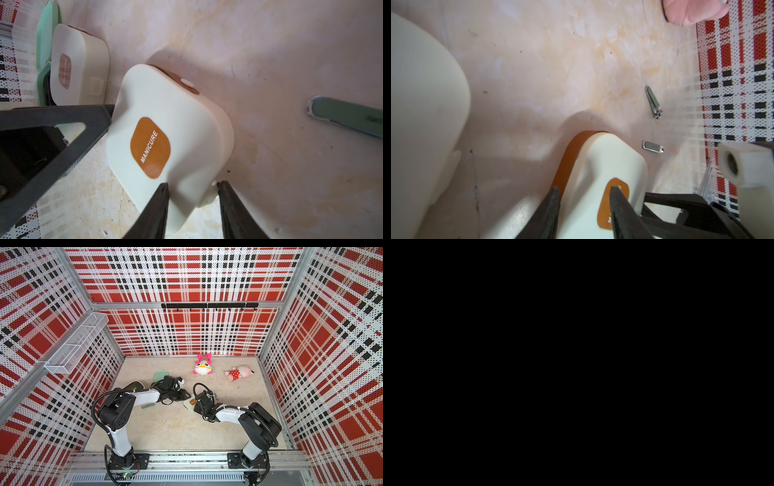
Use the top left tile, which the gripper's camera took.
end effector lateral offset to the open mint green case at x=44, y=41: 12 inches to the left
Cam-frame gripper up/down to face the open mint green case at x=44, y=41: Up
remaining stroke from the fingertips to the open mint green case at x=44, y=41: 10 inches
